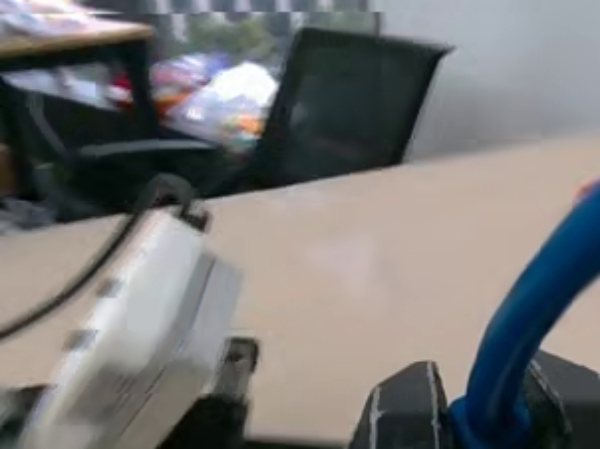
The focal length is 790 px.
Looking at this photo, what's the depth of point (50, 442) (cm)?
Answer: 18.5 centimetres.
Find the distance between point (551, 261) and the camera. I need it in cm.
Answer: 6.1 centimetres.
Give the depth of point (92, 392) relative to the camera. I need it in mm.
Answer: 177 millimetres.
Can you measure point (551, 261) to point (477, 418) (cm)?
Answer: 2.2 centimetres.
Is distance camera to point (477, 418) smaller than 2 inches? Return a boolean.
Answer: False
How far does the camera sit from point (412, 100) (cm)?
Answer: 97.0 centimetres.
